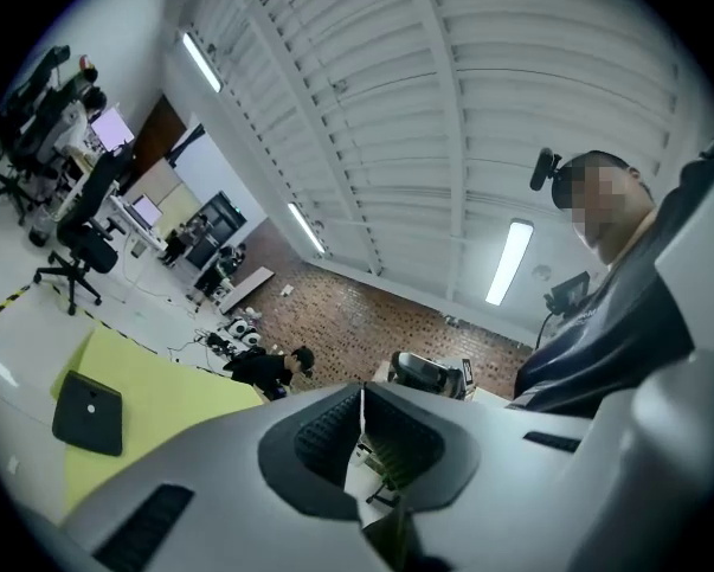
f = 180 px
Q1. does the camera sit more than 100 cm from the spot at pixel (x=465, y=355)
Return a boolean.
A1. true

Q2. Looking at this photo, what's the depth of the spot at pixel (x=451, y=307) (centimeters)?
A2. 266.9 cm from the camera.

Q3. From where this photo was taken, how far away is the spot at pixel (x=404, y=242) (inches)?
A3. I'd say 105.3 in.

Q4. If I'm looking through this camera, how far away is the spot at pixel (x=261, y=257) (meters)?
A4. Roughly 5.830 m.

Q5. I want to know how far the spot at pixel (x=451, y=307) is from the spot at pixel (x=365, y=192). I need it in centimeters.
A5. That's roughly 218.0 cm.

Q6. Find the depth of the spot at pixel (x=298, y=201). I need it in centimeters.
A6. Approximately 340.8 cm.

